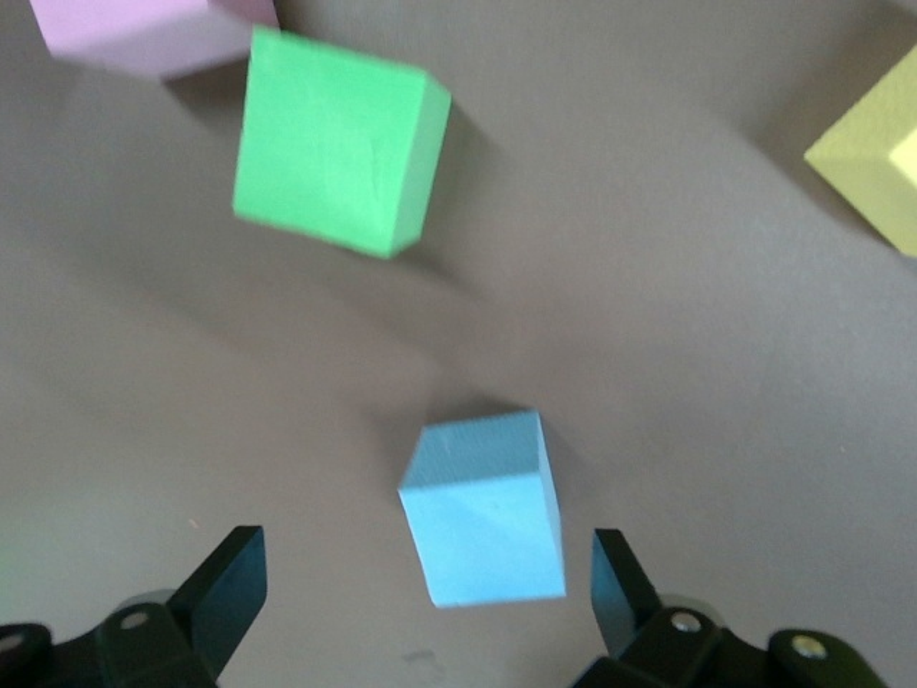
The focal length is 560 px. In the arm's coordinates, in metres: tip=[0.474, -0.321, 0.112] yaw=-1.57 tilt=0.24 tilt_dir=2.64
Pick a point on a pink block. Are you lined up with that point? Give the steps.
Pink block: pixel (142, 30)
Spot straight below the gripper: (469, 404)
Offset right in the picture ≈ -0.103 m
Offset up in the picture ≈ 0.158 m
Picture right, in the arm's axes = (cos(yaw), sin(yaw)) = (cos(-1.57), sin(-1.57)) = (0.001, -1.000)
Picture up, in the arm's axes = (-sin(yaw), cos(yaw)) = (1.000, 0.001)
Move = offset right × picture right + offset up × picture up = -0.103 × (0.001, -1.000) + 0.158 × (1.000, 0.001) = (0.158, 0.103) m
Goal = tip + move = (0.474, -0.321) + (0.158, 0.103) = (0.632, -0.218) m
Length of the move = √(0.158² + 0.103²) = 0.189 m
Lined up (within 0.02 m)? 0.189 ≥ 0.02, so no
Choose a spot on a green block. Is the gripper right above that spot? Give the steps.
Green block: pixel (338, 148)
Spot straight below the gripper: (469, 404)
Offset right in the picture ≈ -0.037 m
Offset up in the picture ≈ 0.119 m
Picture right, in the arm's axes = (cos(yaw), sin(yaw)) = (cos(-1.57), sin(-1.57)) = (0.001, -1.000)
Picture up, in the arm's axes = (-sin(yaw), cos(yaw)) = (1.000, 0.001)
Move = offset right × picture right + offset up × picture up = -0.037 × (0.001, -1.000) + 0.119 × (1.000, 0.001) = (0.119, 0.037) m
Goal = tip + move = (0.474, -0.321) + (0.119, 0.037) = (0.593, -0.284) m
Length of the move = √(0.119² + 0.037²) = 0.125 m
Lined up (within 0.02 m)? 0.125 ≥ 0.02, so no
